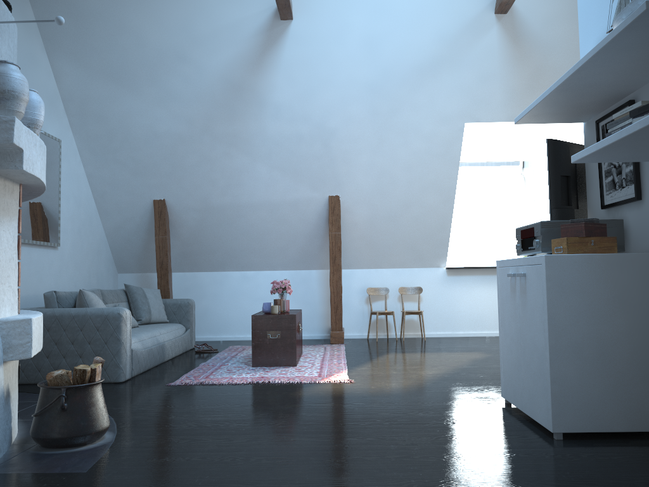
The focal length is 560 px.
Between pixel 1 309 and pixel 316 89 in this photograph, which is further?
pixel 316 89

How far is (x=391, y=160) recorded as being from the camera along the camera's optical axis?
267 inches

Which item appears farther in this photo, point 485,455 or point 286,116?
point 286,116

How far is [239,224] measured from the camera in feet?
24.1

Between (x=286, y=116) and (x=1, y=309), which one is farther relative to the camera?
(x=286, y=116)

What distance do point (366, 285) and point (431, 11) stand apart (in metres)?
3.61

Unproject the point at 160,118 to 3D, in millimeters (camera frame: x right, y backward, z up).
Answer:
(-1883, -6460, 1431)

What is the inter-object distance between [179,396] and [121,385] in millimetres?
748

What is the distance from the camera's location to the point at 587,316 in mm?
2821

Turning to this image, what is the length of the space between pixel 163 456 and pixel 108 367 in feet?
7.20

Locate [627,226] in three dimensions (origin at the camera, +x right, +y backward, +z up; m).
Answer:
(1.74, -3.22, 0.10)

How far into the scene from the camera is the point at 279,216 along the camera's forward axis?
7270mm

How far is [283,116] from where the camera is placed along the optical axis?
21.1 ft

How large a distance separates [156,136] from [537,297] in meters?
5.02

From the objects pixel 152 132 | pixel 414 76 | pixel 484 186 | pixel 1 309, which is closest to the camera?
pixel 1 309

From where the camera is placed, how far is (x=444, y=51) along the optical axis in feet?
19.6

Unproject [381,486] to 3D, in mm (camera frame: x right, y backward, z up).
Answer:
(224, -2218, -957)

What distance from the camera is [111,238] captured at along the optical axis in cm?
749

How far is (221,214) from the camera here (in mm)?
7249

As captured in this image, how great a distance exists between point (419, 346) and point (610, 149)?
444 cm

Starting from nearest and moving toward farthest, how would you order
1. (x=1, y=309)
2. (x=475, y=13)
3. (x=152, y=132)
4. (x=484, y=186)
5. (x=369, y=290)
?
(x=1, y=309) < (x=475, y=13) < (x=152, y=132) < (x=369, y=290) < (x=484, y=186)

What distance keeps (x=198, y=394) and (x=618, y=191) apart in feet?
10.1

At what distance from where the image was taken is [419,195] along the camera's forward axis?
23.2 ft
